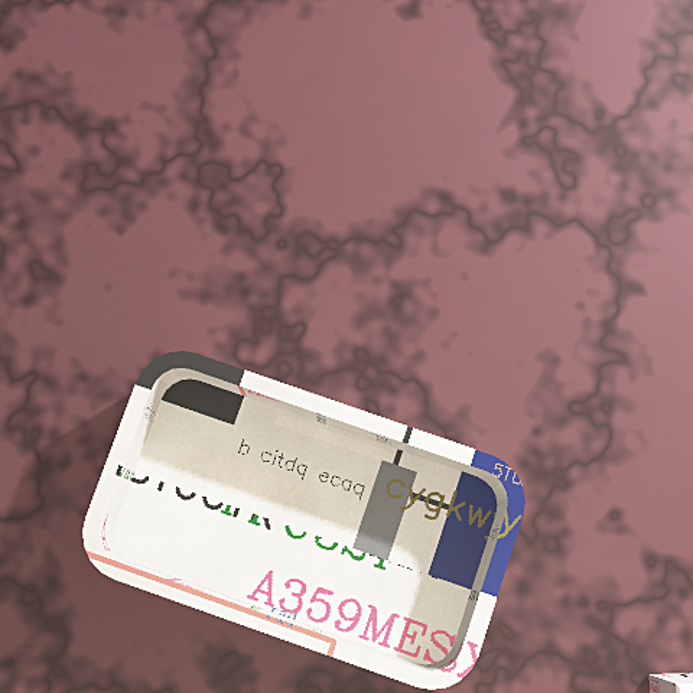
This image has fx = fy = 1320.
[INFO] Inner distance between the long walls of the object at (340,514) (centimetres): 6.1
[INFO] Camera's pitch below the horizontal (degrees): 81
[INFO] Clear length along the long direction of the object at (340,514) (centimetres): 11.2
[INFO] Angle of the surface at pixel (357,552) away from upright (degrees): 90
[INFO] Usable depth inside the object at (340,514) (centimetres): 2.4
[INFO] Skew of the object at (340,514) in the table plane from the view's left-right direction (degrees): 19
